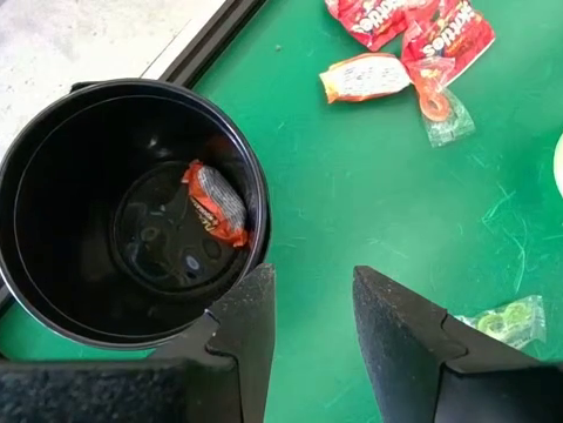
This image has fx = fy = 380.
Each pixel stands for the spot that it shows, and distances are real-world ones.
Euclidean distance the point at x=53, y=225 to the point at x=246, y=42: 0.220 metres
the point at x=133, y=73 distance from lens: 1.200 metres
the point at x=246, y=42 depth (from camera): 0.340 metres
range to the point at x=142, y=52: 1.209 metres
